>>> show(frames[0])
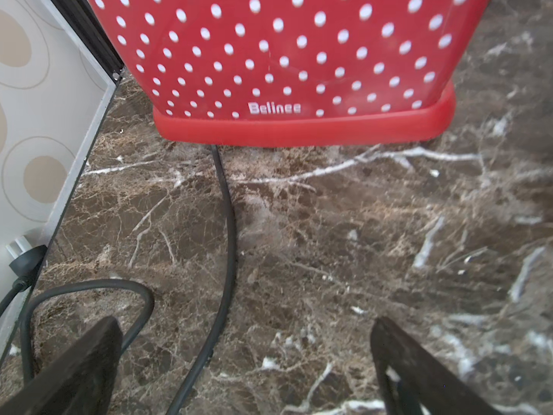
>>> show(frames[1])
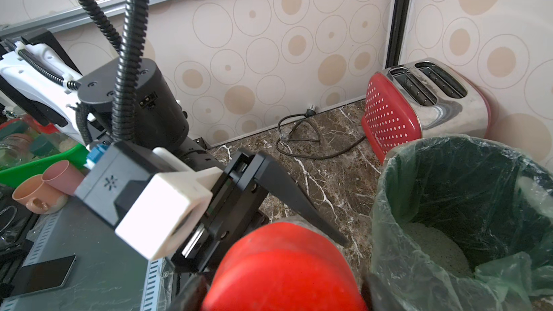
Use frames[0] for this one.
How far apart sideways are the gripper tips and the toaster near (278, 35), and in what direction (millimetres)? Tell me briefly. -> About 20 millimetres to the right.
